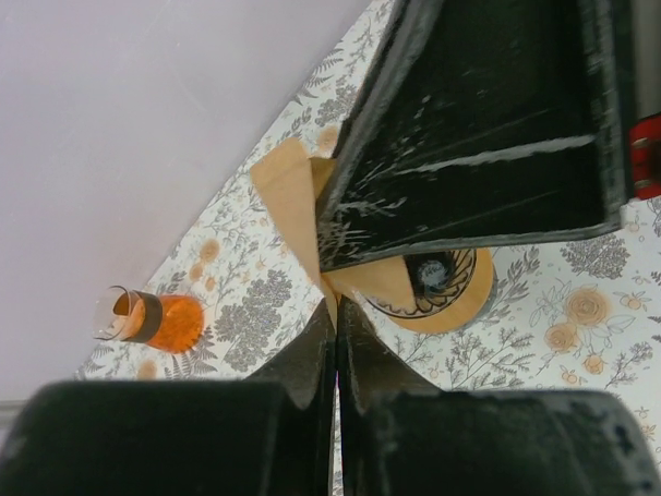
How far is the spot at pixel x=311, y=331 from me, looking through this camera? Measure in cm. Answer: 10.7
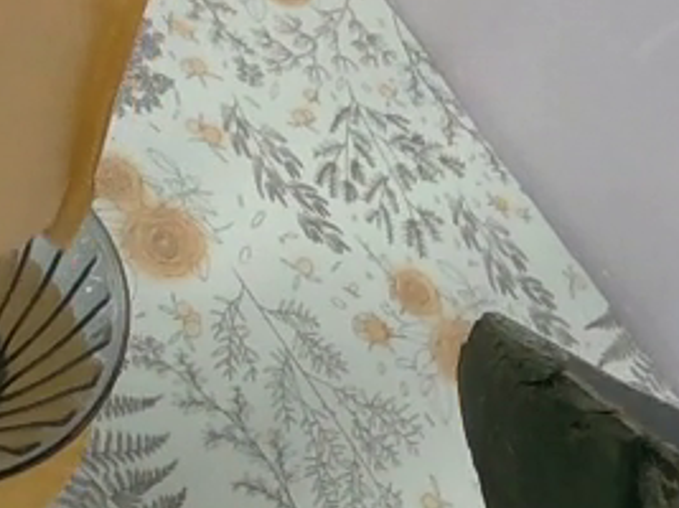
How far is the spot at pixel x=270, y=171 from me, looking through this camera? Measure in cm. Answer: 54.8
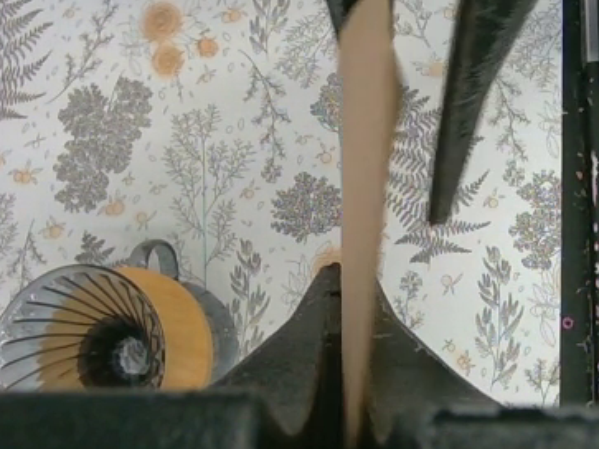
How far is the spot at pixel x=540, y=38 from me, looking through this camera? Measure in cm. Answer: 53.1
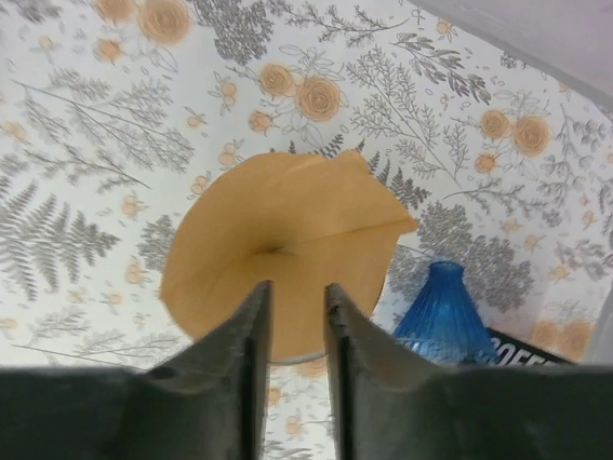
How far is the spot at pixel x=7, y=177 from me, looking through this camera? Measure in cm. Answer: 34.8
